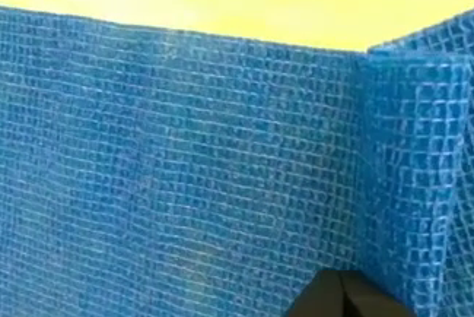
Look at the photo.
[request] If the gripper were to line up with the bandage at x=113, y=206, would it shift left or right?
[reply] left
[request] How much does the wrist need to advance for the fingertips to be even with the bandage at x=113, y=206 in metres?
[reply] 0.031
